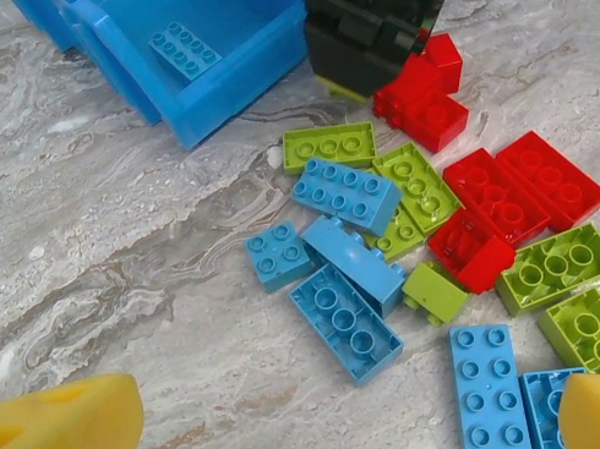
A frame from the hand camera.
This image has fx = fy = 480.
Operator: Do I correct left or right to get aligned with the green brick @ (574,257)?
Robot: Right.
Operator: Compute the distance between the fingertips and the small light blue brick @ (363,198).
Robot: 7.8 inches.
Operator: Robot self-check: advance 20 inches in gripper direction; still short of the green brick @ (574,257)?
Robot: No.
